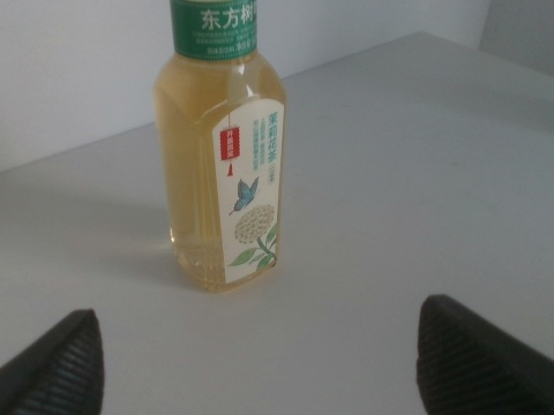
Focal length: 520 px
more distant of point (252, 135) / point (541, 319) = point (541, 319)
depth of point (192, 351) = 11.5 inches
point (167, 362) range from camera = 11.3 inches
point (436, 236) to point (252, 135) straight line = 7.1 inches
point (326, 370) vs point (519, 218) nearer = point (326, 370)
